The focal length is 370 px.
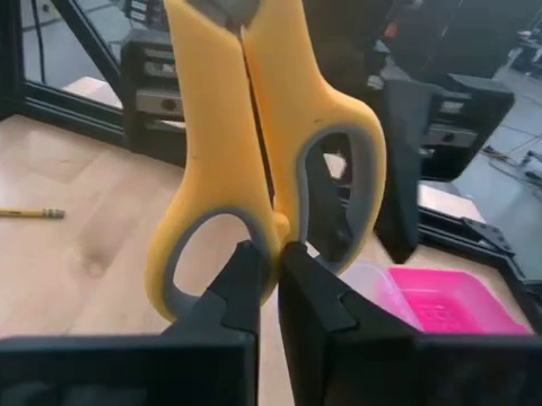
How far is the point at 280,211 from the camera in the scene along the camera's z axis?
3.69 inches

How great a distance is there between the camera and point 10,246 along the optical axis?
1.007ft

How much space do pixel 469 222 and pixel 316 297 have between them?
0.583 metres

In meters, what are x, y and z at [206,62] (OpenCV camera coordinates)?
(-0.013, -0.027, 0.069)

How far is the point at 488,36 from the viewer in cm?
472.6

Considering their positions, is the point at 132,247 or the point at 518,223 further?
the point at 518,223

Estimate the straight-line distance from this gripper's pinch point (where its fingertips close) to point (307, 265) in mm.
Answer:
23

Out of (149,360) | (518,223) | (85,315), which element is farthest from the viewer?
(518,223)

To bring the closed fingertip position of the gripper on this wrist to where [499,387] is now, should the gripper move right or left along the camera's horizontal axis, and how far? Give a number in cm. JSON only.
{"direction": "right", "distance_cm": 2.2}

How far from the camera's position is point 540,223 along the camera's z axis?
2.957 metres

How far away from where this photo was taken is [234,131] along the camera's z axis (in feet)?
0.246

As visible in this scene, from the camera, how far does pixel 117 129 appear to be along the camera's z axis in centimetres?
48.3

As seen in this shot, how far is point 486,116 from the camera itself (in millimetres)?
194

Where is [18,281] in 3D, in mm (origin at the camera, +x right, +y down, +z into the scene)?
(-210, 65, 284)

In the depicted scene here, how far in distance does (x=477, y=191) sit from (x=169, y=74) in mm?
3410

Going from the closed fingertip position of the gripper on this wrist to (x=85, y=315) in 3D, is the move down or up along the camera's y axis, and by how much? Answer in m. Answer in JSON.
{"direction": "down", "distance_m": 0.073}

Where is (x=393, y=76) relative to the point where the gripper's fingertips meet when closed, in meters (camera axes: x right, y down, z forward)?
(0.054, -0.074, 0.057)

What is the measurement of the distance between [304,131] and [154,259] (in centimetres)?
4.8

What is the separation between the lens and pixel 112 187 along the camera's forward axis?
41.3 cm

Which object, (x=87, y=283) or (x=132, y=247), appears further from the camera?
(x=132, y=247)

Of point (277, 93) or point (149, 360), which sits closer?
point (149, 360)

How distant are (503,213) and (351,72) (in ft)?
10.557

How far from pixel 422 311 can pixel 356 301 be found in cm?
39.4

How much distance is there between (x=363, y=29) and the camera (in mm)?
174

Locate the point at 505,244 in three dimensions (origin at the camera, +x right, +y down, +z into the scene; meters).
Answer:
(0.334, 0.059, 0.556)

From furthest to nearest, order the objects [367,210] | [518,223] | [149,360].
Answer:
[518,223], [367,210], [149,360]
